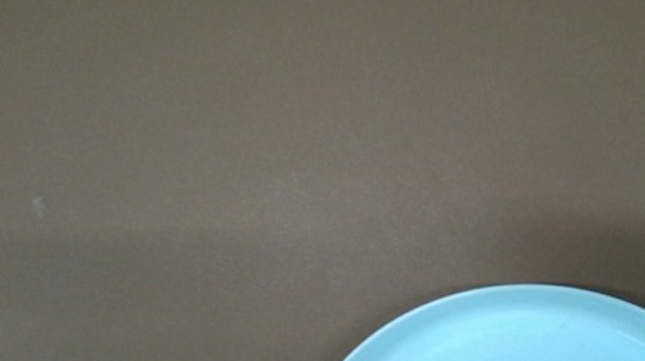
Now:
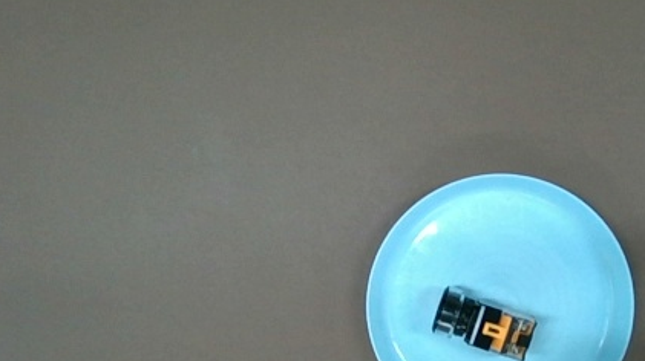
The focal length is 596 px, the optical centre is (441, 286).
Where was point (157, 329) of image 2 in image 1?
out of view
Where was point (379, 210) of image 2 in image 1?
[325, 323]
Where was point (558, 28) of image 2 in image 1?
out of view
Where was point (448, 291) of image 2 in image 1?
out of view
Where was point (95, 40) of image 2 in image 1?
out of view
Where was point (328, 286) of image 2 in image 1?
out of view
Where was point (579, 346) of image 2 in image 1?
out of view
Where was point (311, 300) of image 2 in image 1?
out of view
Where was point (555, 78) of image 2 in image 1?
out of view
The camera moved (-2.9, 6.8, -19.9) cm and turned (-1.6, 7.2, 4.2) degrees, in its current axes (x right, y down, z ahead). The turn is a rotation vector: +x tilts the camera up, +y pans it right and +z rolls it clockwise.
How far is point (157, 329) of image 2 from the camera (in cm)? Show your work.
Same point in image 1: out of view, so can't triangulate
Estimated depth ≈ 44.4 cm
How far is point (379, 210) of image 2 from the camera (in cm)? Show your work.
Same point in image 1: (325, 323)
Lens distortion: small
With the camera's turn undone = (325, 323) rotated by (1.6, -7.2, -4.2) degrees = (248, 319)
Shift in x = 248 − 379 = -131 px
Pixels from centre = 248 − 441 = -193 px
Depth = (focal length × move right − pixels from centre × move ahead) / shift = (596 × (-2.9) − (-193) × (-19.9)) / (-131) = (-1728.4 − 3840.7) / (-131) = -5569.1 / (-131) = 42.5 cm
